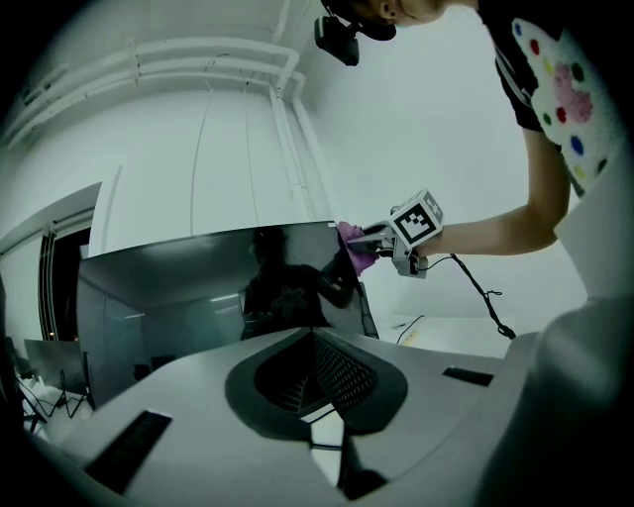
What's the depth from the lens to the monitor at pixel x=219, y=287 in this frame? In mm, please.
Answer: 229 millimeters.
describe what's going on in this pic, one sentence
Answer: A person with dark headgear holds a gripper device with something purple-pink against the edge of a large dark screen in a white room.
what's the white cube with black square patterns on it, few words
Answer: a fiducial marker cube
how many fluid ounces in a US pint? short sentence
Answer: There are 16 US fluid ounces in a US pint.
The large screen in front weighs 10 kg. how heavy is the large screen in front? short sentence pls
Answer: The large screen weighs 10 kg.
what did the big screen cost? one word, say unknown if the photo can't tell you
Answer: Unknown
